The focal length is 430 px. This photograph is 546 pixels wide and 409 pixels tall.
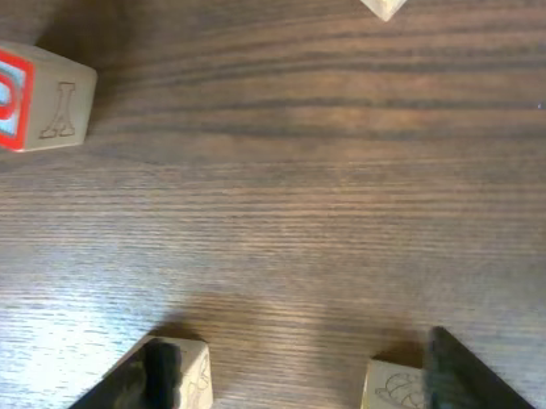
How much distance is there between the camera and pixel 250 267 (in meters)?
0.161

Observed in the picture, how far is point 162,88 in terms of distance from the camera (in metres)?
0.155

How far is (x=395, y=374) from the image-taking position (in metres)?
0.151

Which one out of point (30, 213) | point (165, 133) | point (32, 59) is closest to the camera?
point (32, 59)

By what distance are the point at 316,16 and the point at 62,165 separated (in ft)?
0.373

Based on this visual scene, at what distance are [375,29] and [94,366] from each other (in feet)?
0.592

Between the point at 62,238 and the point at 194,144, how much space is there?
2.92 inches

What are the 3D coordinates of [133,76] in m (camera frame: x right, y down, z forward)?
(-0.051, -0.046, 0.157)

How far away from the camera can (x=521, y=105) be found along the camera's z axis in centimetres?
12.6

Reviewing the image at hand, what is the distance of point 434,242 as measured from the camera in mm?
142

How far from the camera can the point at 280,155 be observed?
0.149m

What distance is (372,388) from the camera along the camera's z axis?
147 millimetres

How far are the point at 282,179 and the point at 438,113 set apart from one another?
2.19 inches

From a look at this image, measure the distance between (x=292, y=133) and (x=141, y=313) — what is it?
9.9 cm

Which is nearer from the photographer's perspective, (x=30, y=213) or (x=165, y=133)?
(x=165, y=133)

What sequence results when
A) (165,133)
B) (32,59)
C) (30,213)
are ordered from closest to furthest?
(32,59)
(165,133)
(30,213)

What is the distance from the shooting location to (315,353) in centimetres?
16.2

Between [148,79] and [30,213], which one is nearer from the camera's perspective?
[148,79]

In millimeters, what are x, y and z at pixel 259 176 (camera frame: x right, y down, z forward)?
(-4, -10, 153)

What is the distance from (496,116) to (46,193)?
17.1 centimetres

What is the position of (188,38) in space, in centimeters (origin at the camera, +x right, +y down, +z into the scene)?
(-2.9, -5.7, 14.9)

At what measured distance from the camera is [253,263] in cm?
16.1

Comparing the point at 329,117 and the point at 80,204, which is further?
the point at 80,204
